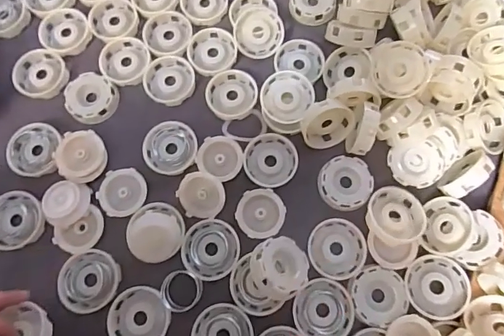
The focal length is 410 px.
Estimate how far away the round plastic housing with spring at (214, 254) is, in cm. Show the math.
Edge pixels: (210, 219), (210, 281)
Physical size ~ 6.8 cm
Size in the image = 281 - 219 = 62 px
Distance from the camera = focal length * physical size / size in the image = 410 * 6.8 / 62 = 45.0 cm
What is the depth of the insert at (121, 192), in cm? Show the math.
Edge pixels: (96, 192), (147, 192)
Physical size ~ 5.8 cm
Size in the image = 147 - 96 = 51 px
Distance from the camera = focal length * physical size / size in the image = 410 * 5.8 / 51 = 46.6 cm
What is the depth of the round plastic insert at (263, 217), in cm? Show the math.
Edge pixels: (234, 214), (286, 214)
Physical size ~ 5.8 cm
Size in the image = 286 - 234 = 52 px
Distance from the camera = focal length * physical size / size in the image = 410 * 5.8 / 52 = 45.7 cm
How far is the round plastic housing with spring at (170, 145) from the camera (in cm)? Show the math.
Edge pixels: (141, 148), (197, 148)
Physical size ~ 6.6 cm
Size in the image = 197 - 141 = 56 px
Distance from the camera = focal length * physical size / size in the image = 410 * 6.6 / 56 = 48.3 cm
